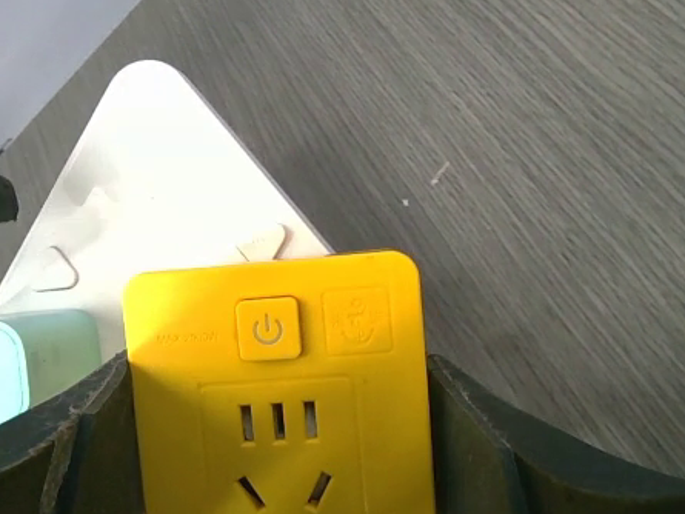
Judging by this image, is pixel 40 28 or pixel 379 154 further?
pixel 40 28

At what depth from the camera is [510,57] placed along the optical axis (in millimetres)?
245

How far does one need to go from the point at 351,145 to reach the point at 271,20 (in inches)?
3.85

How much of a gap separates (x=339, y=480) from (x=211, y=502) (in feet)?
0.083

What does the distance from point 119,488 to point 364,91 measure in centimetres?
21.3

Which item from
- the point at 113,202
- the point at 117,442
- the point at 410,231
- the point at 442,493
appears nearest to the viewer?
the point at 117,442

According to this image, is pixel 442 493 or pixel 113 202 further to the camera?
pixel 113 202

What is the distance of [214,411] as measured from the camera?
114mm

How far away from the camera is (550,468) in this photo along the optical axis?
7.6 cm

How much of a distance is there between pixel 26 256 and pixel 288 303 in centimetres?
10.8

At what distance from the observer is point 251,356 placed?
0.371 ft

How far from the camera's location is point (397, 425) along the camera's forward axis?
11.4 cm

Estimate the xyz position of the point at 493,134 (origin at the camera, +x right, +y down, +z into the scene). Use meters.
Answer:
(0.058, -0.047, 0.239)

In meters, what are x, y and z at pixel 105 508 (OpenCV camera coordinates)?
(-0.040, 0.043, 0.098)

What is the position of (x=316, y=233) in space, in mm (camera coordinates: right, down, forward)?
(-8, -7, 175)

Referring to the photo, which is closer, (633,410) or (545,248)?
(633,410)

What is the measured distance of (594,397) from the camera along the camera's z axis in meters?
0.195

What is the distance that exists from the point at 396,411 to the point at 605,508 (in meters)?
0.059

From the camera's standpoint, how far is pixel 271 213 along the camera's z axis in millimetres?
175

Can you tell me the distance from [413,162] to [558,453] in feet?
0.592

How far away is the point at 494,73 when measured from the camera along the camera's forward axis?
0.246 metres

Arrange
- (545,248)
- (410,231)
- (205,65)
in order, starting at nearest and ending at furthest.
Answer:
1. (545,248)
2. (410,231)
3. (205,65)

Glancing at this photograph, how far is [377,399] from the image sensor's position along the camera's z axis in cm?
11.4
